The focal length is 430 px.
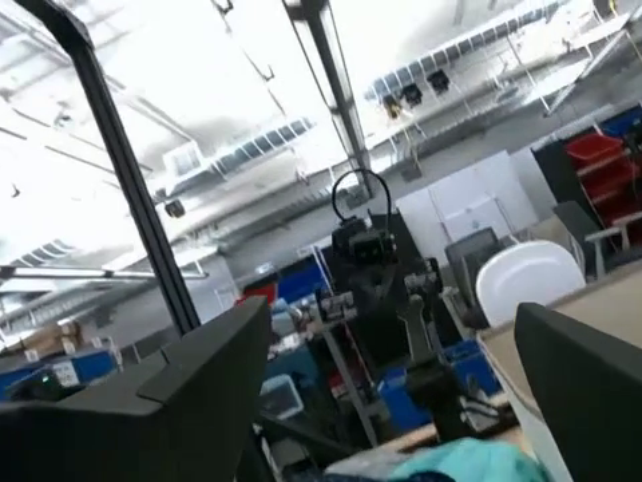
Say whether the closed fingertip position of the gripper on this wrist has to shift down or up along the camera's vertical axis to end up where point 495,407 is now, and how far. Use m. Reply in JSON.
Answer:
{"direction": "down", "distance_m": 0.273}

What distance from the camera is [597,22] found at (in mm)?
4460

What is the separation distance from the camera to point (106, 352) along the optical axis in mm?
4359

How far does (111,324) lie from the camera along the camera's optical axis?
5.502 m

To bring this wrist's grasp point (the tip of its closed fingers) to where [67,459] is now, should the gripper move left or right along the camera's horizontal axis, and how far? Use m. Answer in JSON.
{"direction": "left", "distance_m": 0.043}

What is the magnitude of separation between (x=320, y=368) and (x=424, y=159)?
330.9 centimetres

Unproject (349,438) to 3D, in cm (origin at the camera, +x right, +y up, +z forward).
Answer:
(18.9, -127.2, 277.2)

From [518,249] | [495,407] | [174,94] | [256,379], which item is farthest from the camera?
[174,94]

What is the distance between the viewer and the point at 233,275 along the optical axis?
5.505 m

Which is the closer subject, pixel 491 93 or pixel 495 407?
pixel 495 407

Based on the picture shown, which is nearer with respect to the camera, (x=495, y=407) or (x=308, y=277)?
(x=495, y=407)

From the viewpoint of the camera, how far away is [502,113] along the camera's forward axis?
5095mm

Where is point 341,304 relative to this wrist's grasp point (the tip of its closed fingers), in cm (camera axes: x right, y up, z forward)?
(1.1, -7.0, 50.2)

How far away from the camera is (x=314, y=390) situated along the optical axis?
2.753 m

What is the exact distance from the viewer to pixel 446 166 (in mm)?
5183

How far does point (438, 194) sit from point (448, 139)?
0.707 meters

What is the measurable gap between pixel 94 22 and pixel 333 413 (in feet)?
9.382

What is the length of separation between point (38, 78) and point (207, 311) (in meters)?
3.122

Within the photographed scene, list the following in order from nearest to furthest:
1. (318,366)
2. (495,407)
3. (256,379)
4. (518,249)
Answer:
(256,379) → (495,407) → (518,249) → (318,366)

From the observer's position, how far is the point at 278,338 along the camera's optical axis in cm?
287.6

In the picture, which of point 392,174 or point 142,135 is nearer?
point 142,135

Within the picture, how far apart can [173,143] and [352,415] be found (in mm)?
2909

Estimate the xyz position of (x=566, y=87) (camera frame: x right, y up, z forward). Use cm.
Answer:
(292.6, 182.7, 493.6)

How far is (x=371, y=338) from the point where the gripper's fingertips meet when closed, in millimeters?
3494

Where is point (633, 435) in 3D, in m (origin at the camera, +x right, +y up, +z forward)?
(0.050, -0.031, 0.065)

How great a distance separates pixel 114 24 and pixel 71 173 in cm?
172.3

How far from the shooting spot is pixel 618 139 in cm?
423.9
